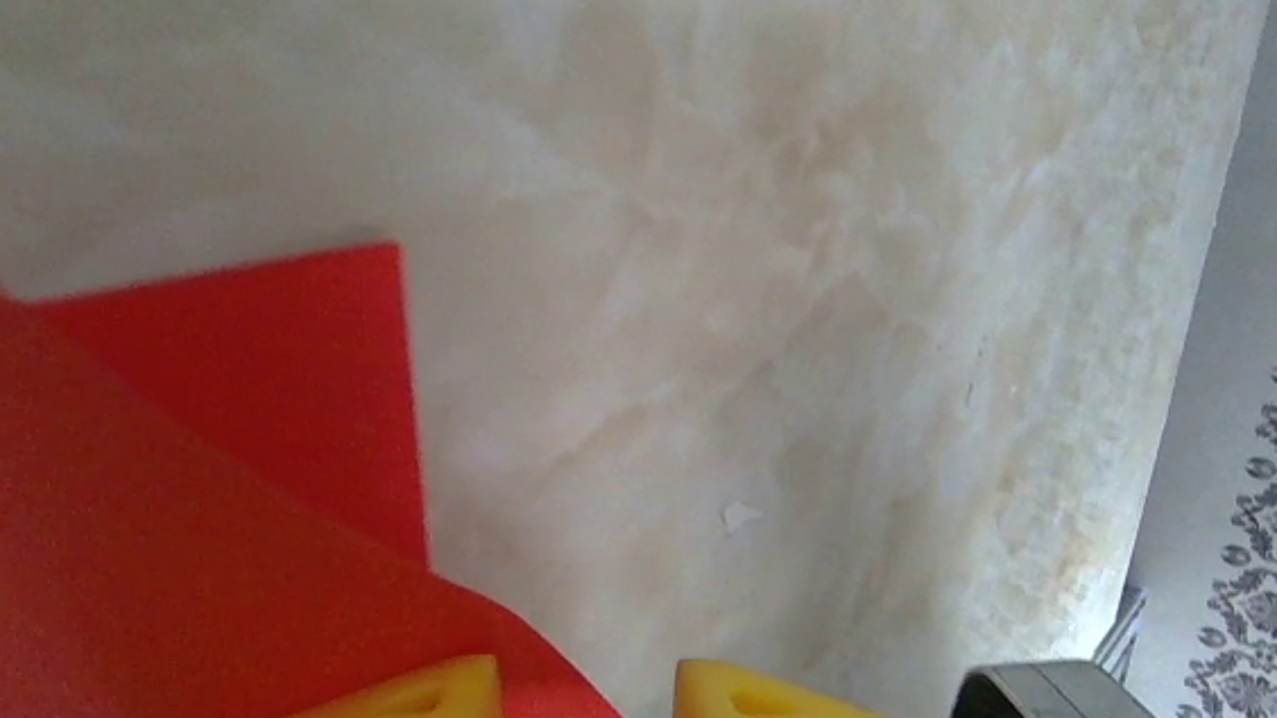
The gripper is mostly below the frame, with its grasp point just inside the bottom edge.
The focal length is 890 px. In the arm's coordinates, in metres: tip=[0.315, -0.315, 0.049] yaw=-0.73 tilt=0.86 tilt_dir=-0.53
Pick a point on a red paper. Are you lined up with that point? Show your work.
Red paper: pixel (105, 601)
Where the gripper would land, going straight down: (539, 673)
Error right in the image ≈ -0.037 m
Error up in the image ≈ 0.017 m
Image right, in the arm's axes = (cos(yaw), sin(yaw)) = (cos(-0.73), sin(-0.73)) = (0.745, -0.667)
Image up, in the arm's axes = (-sin(yaw), cos(yaw)) = (0.667, 0.745)
Move = error right × image right + error up × image up = -0.037 × (0.745, -0.667) + 0.017 × (0.667, 0.745) = (-0.016, 0.037) m
New position = tip + move = (0.315, -0.315) + (-0.016, 0.037) = (0.299, -0.278) m
Length of the move = √((-0.016)² + 0.037²) = 0.040 m
Lined up (within 0.02 m)? 0.040 ≥ 0.02, so no
